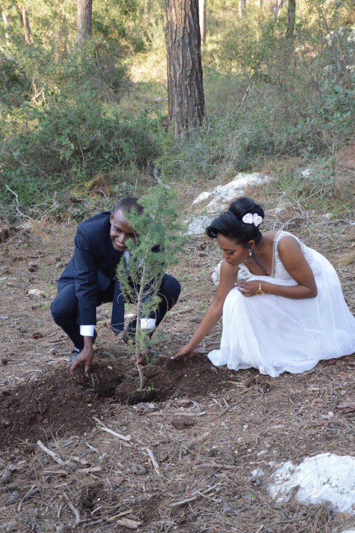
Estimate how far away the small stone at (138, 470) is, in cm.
257.0
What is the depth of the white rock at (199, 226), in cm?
622.7
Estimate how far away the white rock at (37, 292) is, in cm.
537.9
